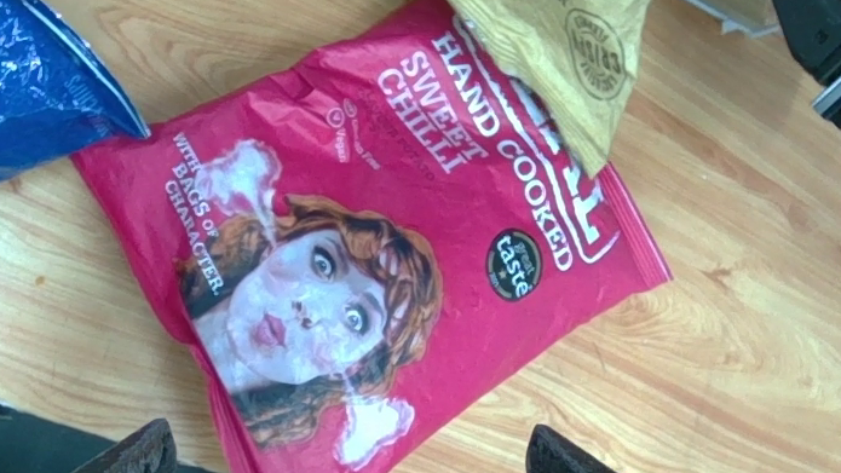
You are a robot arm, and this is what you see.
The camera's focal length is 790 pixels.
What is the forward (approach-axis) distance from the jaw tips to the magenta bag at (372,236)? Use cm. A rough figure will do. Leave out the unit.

17

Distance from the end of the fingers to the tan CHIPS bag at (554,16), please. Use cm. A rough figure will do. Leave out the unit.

29

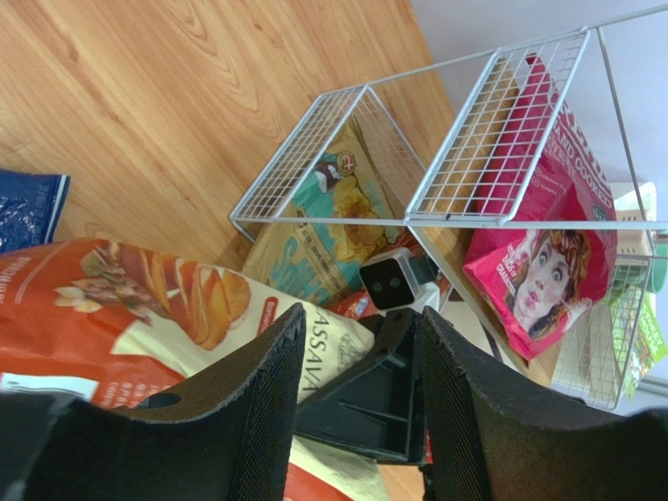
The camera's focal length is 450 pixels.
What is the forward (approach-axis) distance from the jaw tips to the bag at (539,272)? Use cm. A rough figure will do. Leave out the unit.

15

